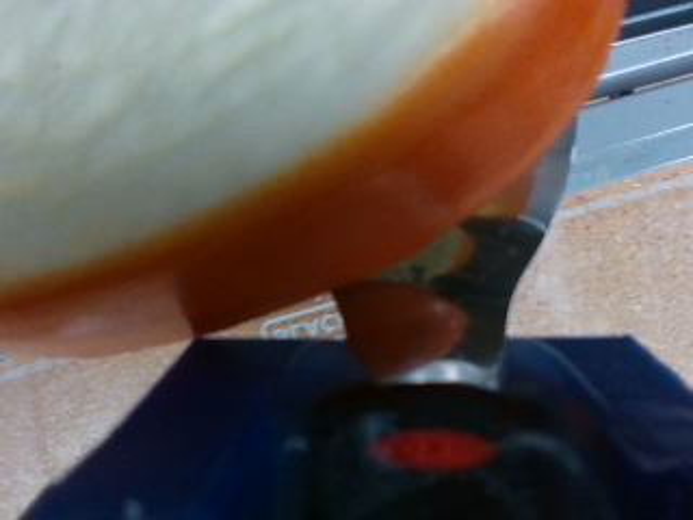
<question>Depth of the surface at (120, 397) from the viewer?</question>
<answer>24.4 cm</answer>
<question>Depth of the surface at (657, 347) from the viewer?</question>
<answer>25.5 cm</answer>
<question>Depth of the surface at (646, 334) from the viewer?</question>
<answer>25.5 cm</answer>
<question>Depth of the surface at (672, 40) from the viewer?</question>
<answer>18.1 cm</answer>
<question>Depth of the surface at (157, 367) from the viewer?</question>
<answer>24.6 cm</answer>
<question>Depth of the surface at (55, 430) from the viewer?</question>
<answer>24.2 cm</answer>
